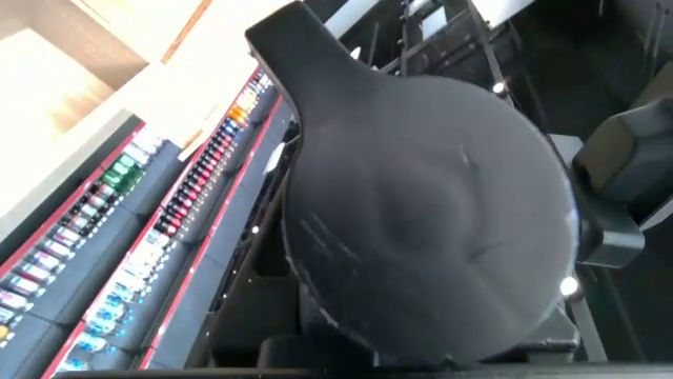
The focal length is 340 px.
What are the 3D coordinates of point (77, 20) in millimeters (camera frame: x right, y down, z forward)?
(-573, -375, 750)

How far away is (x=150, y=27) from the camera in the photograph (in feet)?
2.492

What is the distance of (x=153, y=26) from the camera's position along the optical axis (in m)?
0.759

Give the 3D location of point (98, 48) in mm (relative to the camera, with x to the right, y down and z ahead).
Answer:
(-554, -328, 791)

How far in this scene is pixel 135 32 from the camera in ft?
2.526

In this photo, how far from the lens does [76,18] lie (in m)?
0.746

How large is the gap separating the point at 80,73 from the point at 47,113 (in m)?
0.151

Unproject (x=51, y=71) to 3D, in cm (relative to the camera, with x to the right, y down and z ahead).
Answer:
(-64.7, -26.9, 76.9)

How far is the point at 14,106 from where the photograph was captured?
26.97 inches

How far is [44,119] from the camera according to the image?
0.719 m

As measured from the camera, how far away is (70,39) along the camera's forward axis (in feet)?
2.563

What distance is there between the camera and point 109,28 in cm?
76.1

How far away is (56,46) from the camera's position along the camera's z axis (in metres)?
0.797
